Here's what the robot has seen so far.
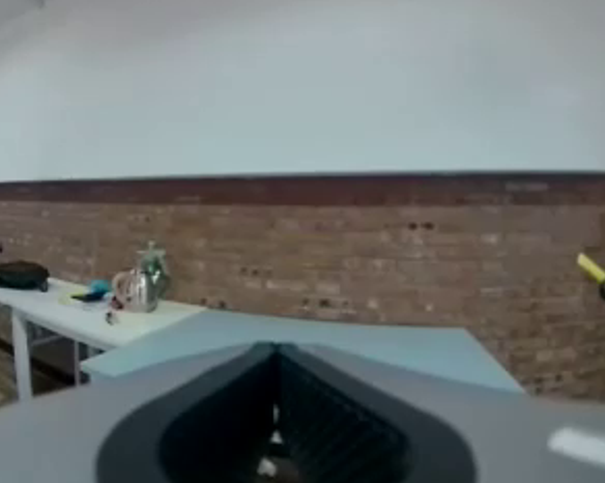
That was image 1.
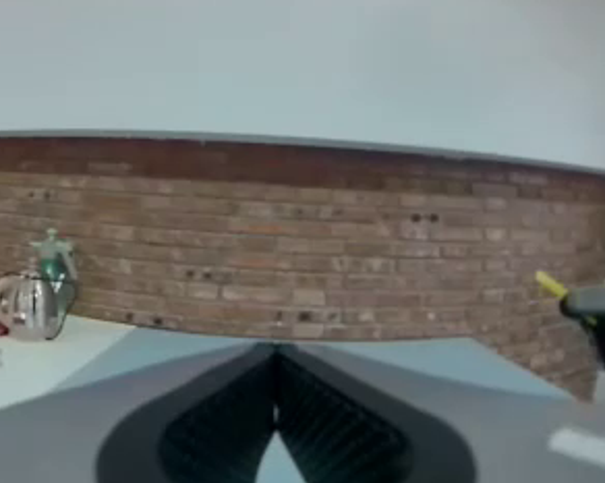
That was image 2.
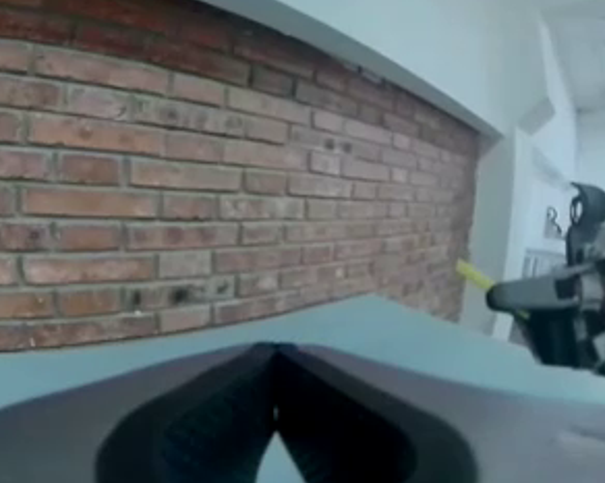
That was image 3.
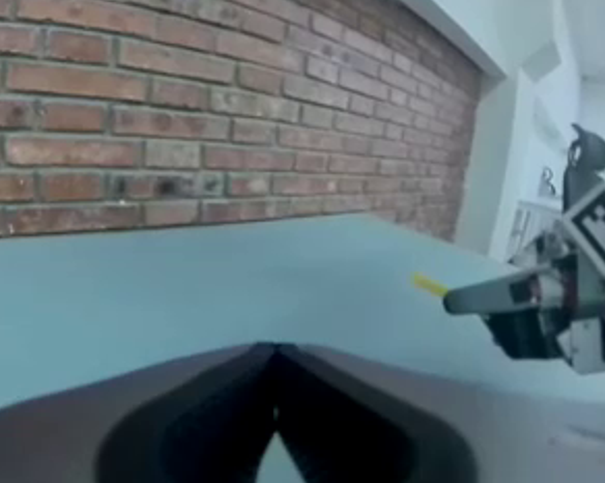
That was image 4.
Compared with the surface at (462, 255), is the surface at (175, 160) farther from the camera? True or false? False.
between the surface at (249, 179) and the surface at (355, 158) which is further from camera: The surface at (355, 158).
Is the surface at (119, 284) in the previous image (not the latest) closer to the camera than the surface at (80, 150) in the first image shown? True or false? True.
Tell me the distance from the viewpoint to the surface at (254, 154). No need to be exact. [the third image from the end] 1.0 m.
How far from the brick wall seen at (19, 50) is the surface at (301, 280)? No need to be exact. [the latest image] 0.6 m.
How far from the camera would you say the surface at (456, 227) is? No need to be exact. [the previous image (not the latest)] 1.4 m.
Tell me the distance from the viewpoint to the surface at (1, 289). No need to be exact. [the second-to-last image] 0.4 m.
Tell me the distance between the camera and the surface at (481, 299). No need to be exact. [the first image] 1.3 m.
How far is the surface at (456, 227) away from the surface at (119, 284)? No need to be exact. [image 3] 1.4 m.
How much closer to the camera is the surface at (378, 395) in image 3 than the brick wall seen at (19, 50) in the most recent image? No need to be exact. 0.2 m.
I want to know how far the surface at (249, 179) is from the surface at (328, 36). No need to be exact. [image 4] 0.4 m.
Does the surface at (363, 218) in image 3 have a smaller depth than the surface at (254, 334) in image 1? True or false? True.
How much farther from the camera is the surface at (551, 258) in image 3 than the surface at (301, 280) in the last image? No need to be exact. 1.8 m.
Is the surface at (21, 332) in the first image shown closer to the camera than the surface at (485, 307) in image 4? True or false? False.
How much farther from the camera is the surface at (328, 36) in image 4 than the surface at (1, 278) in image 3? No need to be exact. 0.3 m.
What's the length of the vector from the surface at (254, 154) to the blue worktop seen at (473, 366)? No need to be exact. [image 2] 1.0 m.
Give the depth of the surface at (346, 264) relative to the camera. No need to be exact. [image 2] 1.1 m.
